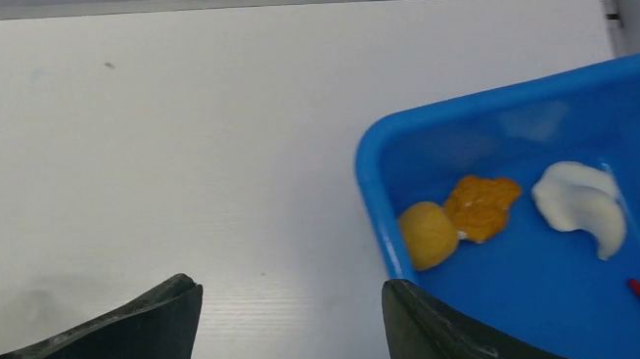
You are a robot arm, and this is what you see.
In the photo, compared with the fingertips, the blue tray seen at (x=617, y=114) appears higher.
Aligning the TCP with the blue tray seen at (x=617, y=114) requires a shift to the right.
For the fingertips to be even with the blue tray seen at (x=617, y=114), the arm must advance 0.243 m.
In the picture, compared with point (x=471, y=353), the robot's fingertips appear higher.
